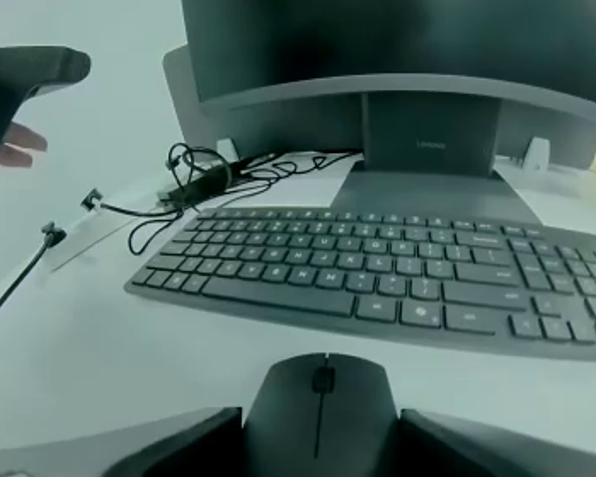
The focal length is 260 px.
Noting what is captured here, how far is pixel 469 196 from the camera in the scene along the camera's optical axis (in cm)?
25.1

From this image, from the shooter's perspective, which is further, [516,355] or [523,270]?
[523,270]

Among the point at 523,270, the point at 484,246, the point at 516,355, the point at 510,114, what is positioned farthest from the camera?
the point at 510,114

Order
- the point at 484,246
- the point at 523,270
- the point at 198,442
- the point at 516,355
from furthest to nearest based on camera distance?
the point at 484,246
the point at 523,270
the point at 516,355
the point at 198,442

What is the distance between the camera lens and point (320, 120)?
0.452 meters

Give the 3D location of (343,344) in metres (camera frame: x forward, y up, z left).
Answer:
(0.125, -0.055, -0.023)

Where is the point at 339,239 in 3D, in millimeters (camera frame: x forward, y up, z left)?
(192, 0, -31)

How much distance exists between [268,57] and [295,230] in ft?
0.632

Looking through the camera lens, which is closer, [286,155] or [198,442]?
[198,442]

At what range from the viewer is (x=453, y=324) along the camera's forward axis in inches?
4.49

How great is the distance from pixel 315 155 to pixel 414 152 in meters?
0.216

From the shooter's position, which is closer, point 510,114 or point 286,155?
point 510,114

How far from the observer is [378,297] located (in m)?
0.139

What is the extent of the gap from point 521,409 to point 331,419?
0.292ft

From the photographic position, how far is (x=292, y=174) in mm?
420

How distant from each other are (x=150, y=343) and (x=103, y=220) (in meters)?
0.303

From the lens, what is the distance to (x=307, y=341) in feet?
0.432

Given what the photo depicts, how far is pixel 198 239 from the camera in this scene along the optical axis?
23.1 cm

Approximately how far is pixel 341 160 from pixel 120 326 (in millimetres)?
394

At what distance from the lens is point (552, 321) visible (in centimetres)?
9.9

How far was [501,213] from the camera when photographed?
214 millimetres

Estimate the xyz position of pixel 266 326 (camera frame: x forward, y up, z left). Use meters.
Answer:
(0.146, -0.051, 0.019)

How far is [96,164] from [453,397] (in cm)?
81.8
